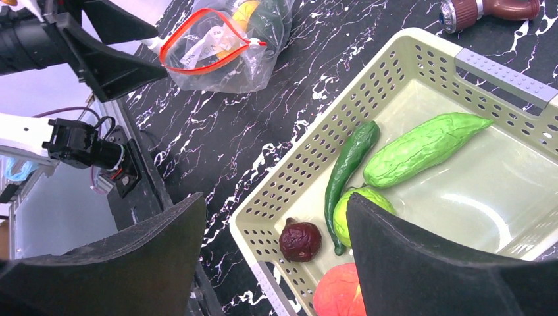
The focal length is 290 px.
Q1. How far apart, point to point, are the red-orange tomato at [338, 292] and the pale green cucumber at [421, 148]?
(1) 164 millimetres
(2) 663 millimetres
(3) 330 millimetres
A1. 1

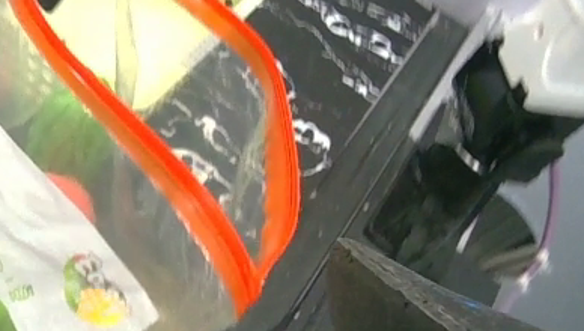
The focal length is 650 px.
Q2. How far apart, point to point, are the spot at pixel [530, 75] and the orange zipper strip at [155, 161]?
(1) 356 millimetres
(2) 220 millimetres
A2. 1

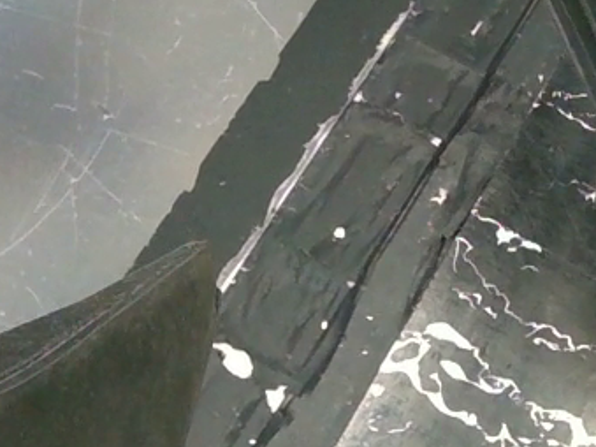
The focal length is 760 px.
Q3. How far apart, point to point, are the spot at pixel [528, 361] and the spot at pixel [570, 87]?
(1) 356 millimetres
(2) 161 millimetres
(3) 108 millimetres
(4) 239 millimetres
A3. 2

